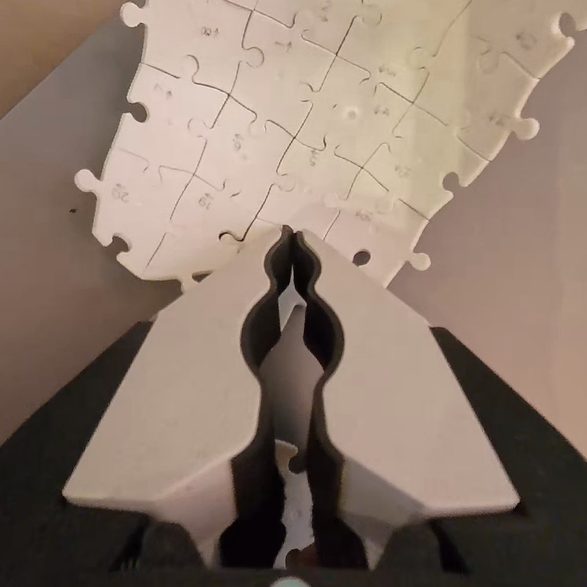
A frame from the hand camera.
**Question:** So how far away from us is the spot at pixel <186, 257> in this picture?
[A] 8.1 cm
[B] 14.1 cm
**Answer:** [B] 14.1 cm

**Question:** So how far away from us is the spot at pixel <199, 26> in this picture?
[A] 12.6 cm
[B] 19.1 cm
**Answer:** [A] 12.6 cm

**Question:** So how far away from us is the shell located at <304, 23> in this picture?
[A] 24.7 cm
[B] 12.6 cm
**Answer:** [B] 12.6 cm

